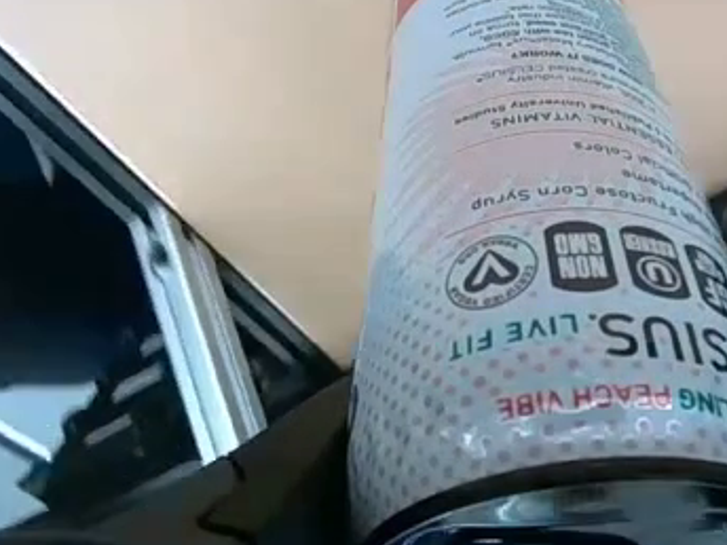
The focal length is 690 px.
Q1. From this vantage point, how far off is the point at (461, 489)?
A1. 6.5 centimetres

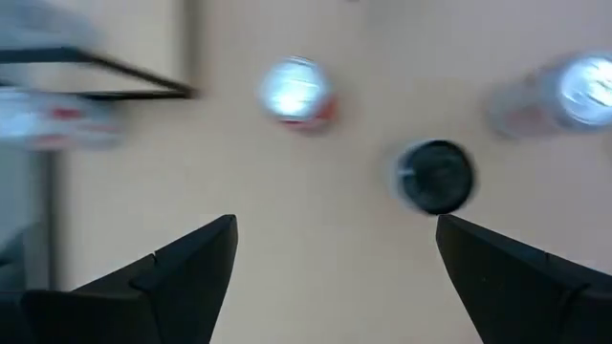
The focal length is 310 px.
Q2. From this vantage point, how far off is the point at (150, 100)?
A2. 43.3 centimetres

